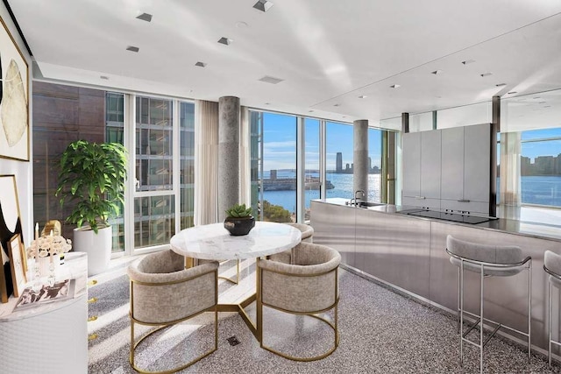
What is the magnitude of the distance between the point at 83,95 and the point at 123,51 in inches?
77.1

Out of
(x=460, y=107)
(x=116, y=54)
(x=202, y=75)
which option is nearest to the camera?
(x=116, y=54)

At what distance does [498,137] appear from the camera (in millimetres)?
4355

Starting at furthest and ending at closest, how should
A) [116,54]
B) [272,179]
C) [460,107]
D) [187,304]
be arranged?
[272,179] → [460,107] → [116,54] → [187,304]

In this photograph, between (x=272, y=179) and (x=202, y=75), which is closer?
(x=202, y=75)

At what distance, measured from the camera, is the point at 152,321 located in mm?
2045

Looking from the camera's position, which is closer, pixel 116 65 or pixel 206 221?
pixel 116 65

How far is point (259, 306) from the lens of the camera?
238cm

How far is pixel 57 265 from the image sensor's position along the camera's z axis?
6.72 feet

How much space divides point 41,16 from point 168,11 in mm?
1077

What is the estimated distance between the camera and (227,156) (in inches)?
192

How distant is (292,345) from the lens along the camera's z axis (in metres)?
2.39

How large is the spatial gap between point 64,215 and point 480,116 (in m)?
6.82

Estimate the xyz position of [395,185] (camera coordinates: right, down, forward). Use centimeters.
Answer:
(271, -4, 662)

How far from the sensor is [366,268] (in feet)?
12.5

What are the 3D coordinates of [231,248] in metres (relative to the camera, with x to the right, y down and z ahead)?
(-0.40, 0.51, 2.34)

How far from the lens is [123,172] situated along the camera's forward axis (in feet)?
13.9

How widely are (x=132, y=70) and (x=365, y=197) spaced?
542cm

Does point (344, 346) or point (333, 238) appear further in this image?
point (333, 238)

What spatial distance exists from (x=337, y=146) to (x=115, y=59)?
17.9ft

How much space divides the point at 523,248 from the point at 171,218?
498 cm

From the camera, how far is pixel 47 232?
2301 millimetres

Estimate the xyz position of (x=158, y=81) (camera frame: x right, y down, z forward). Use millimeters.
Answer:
(-1773, -1525, 4078)
